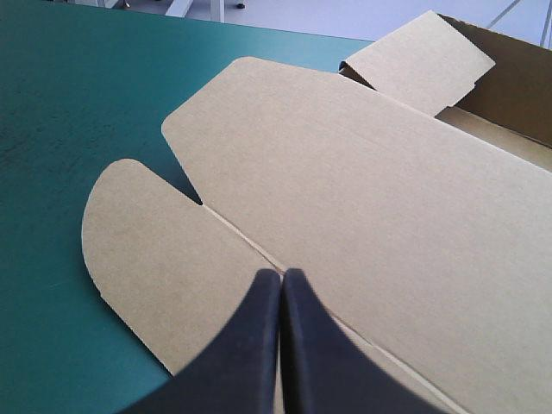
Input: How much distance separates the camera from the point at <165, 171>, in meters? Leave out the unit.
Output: 0.431
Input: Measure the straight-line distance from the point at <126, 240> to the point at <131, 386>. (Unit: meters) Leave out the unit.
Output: 0.116
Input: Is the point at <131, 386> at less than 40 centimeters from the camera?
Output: yes
